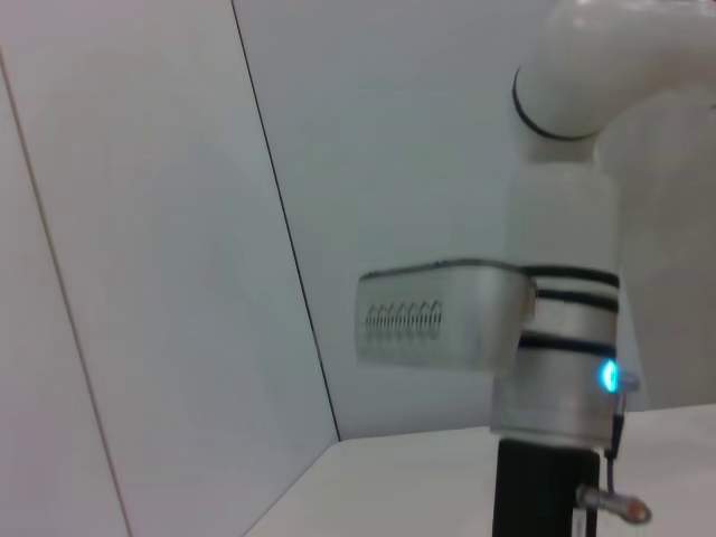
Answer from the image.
> Which lies at the greater depth: the spot at (298, 233) or the spot at (220, 282)?
spot at (298, 233)
> Which lies at the greater depth: the spot at (668, 258) or the spot at (60, 133)?
spot at (668, 258)
> Which lies at the greater depth: the spot at (137, 57) or the spot at (650, 383)?
spot at (650, 383)
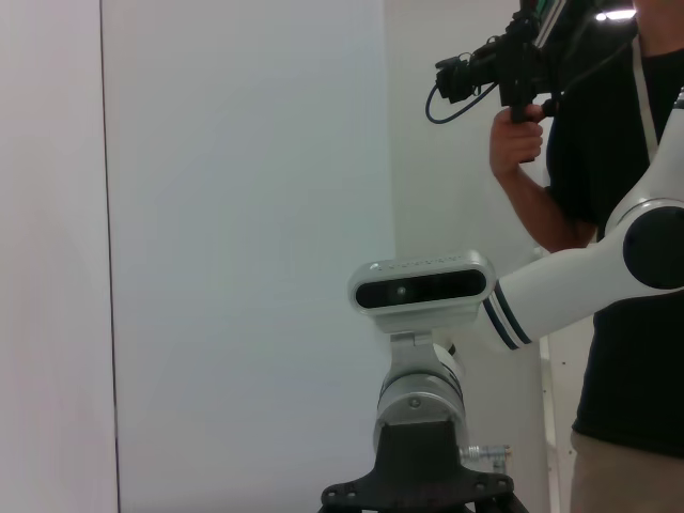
> Which lies at the greater depth: the spot at (405, 177) or the spot at (177, 97)?
spot at (405, 177)
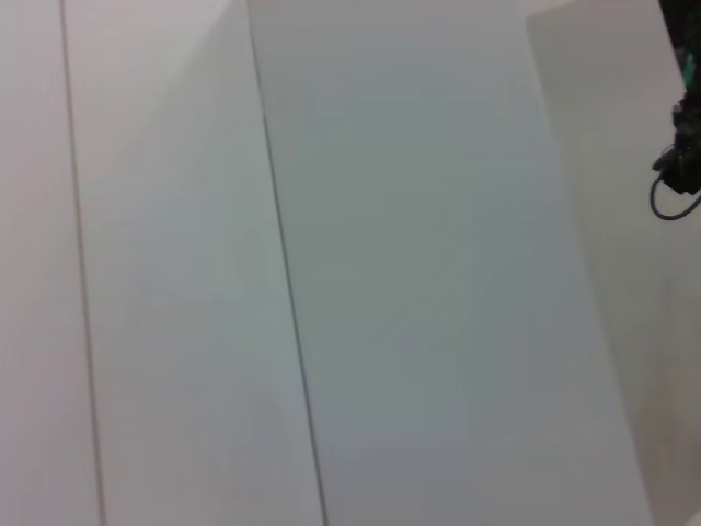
> Which lies at the greater depth: the spot at (654, 353) or the spot at (41, 198)?
spot at (654, 353)
